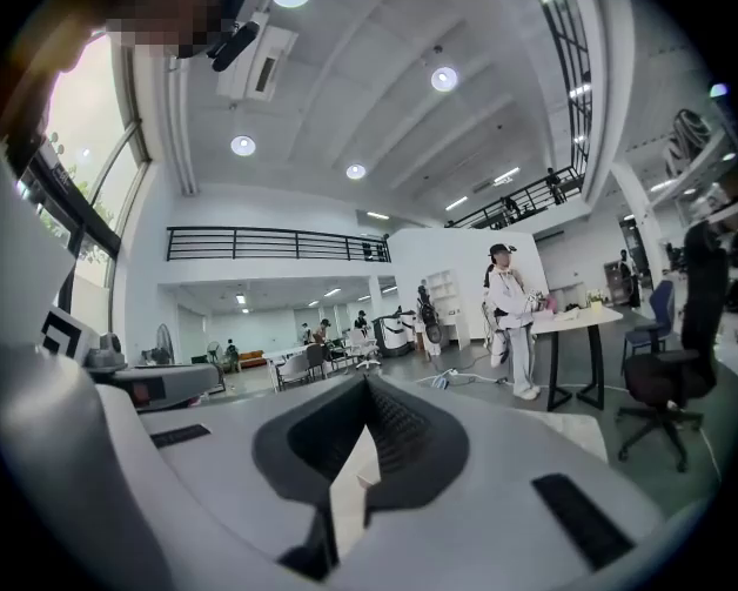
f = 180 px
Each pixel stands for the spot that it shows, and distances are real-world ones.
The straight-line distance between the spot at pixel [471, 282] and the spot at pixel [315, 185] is 205.0 inches.
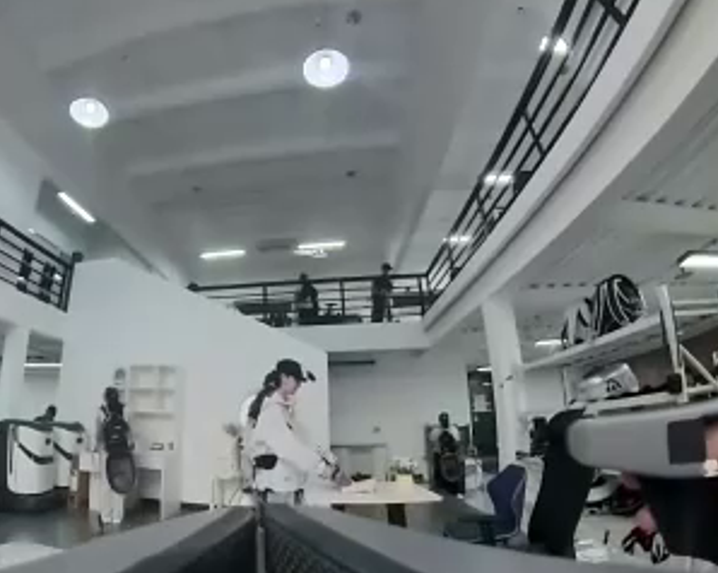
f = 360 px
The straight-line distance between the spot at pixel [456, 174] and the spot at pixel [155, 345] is 247.6 inches.
